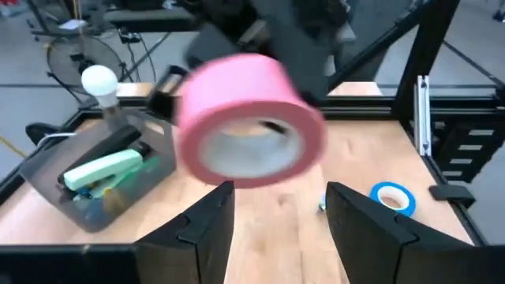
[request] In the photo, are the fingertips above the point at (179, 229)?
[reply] Yes
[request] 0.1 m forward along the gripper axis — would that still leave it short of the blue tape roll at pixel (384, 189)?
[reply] Yes
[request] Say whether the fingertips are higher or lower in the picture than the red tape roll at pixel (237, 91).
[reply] Lower
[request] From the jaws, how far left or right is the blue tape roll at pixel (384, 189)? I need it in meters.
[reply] Right 0.185 m
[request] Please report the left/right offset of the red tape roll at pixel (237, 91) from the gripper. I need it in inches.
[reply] Left 0.6 in
